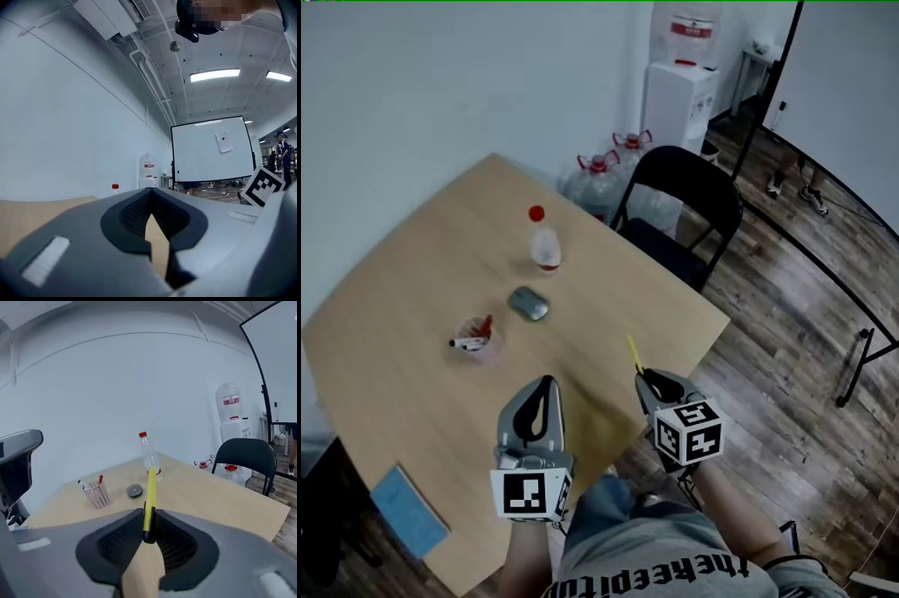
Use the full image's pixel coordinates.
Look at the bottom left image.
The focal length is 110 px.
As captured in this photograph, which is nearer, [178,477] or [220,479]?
[220,479]

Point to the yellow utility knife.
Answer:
(150, 486)

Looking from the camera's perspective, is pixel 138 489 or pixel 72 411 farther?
pixel 72 411

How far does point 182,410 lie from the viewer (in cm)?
105.1

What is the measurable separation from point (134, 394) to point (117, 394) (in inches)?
5.72

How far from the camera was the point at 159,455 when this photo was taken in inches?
34.78

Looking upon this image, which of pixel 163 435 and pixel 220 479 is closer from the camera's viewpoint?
pixel 220 479

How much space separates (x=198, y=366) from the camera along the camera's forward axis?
103.1 centimetres

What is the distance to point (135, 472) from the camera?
0.653 m

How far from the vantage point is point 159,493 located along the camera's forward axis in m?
0.367

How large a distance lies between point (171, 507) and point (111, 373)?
43.64 inches

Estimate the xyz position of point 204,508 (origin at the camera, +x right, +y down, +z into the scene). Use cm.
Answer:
(14.6, 15.2, 23.6)

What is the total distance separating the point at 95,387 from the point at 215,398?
4.337ft

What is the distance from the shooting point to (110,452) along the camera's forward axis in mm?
940

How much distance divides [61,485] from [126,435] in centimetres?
78.2

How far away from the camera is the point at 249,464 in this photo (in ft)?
1.622

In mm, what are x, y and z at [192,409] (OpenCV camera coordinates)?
(467, -431, 1076)

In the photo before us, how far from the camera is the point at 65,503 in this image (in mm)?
456
